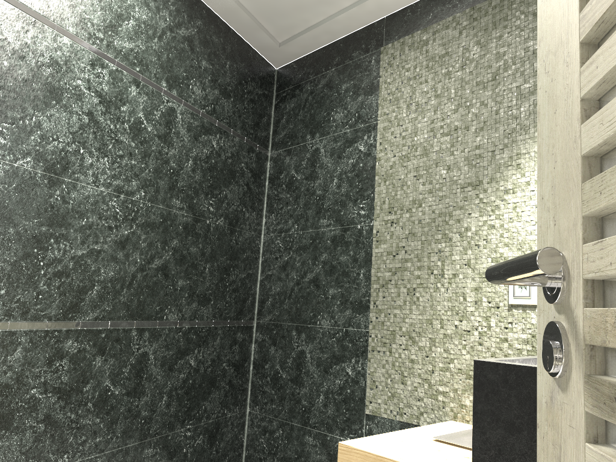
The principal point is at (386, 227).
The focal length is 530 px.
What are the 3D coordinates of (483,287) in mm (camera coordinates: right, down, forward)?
(412, 255, 2231)

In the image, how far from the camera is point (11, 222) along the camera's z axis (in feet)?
6.05

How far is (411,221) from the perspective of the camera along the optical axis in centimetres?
257

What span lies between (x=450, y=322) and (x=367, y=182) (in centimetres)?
92

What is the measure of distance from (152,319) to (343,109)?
1.53 m

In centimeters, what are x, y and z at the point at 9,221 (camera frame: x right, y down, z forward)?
(-132, -2, 184)

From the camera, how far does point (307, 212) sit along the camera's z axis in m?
3.17

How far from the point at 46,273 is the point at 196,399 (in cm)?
115

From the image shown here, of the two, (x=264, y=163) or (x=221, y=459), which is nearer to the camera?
(x=221, y=459)

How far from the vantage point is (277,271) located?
3.29 meters

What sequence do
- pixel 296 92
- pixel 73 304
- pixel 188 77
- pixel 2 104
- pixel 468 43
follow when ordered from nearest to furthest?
pixel 2 104, pixel 73 304, pixel 468 43, pixel 188 77, pixel 296 92

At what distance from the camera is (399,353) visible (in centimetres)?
250

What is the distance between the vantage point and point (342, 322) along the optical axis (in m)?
2.81

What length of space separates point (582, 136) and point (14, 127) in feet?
6.60

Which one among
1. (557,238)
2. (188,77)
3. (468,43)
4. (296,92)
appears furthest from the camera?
(296,92)

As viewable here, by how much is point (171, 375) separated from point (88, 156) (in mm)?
1142

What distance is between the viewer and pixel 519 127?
2.22 m

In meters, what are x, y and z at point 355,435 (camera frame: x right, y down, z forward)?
(-0.16, 1.04, 2.62)

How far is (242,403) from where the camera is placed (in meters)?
3.23

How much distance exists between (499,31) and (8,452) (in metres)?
2.53

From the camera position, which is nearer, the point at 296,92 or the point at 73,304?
the point at 73,304

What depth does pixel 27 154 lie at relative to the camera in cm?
190

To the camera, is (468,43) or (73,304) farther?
(468,43)
